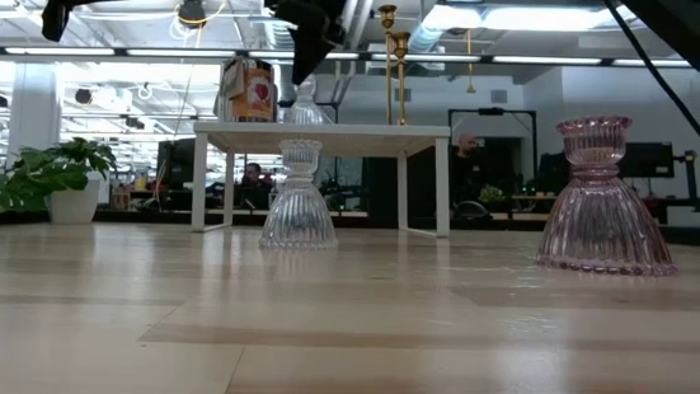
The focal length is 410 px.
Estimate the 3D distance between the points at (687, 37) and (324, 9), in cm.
37.6
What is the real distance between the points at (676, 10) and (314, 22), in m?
0.354
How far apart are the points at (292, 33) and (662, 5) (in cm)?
38.8
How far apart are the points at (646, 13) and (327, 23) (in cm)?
33.0
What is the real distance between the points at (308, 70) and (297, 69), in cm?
1.5
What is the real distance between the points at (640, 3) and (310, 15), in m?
0.339
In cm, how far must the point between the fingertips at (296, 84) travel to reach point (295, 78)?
1.1
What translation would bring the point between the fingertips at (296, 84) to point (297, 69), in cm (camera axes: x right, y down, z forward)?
0.2, -1.9, -1.5
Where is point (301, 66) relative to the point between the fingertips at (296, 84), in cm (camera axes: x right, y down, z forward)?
0.7, -2.1, -1.9
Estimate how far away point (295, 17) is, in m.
0.488
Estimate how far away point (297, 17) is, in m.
0.487
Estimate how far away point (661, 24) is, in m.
0.417
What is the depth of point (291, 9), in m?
0.487
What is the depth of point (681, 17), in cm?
39.5
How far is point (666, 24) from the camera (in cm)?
41.1
